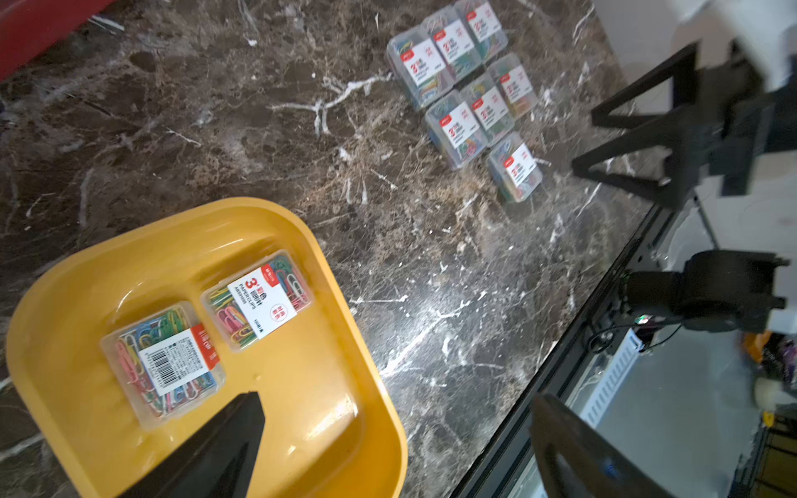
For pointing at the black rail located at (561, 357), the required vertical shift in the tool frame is down.
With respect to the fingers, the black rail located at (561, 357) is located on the right.
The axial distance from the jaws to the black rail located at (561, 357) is 21 cm.
